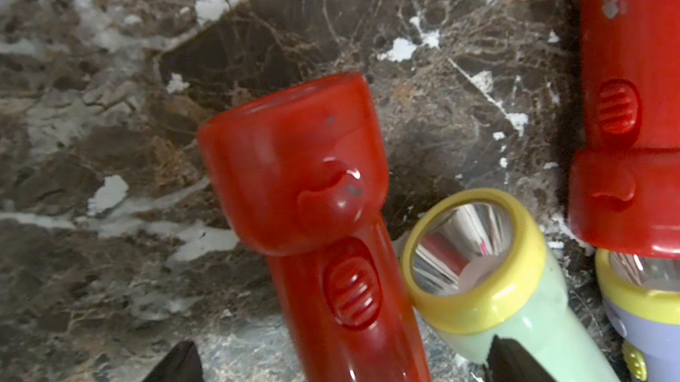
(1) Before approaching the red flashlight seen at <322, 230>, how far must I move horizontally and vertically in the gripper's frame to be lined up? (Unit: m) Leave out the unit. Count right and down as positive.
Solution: -0.005, -0.032
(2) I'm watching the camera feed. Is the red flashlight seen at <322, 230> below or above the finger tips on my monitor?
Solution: above
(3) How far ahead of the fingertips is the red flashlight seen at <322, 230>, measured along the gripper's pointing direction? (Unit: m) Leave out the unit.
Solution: 0.008
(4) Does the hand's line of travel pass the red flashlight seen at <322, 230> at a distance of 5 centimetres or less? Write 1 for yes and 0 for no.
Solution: 1
